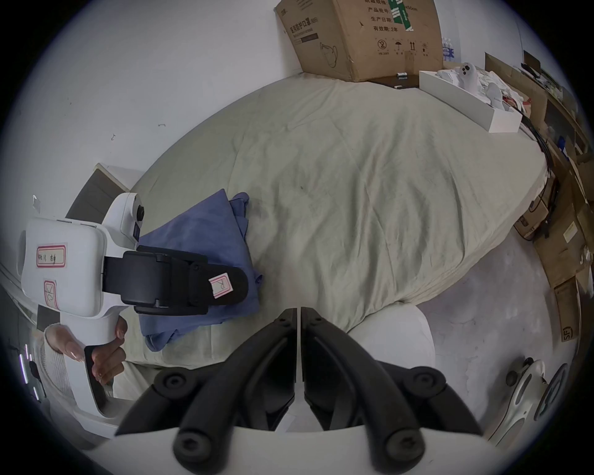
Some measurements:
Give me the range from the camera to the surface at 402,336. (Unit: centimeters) 12.9 cm
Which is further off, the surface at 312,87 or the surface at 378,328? The surface at 312,87
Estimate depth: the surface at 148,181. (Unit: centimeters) 66.2 cm
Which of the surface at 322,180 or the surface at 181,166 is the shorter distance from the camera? The surface at 322,180
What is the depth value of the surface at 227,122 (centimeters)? 56.2 cm
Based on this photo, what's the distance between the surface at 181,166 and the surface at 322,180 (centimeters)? 54.4 cm
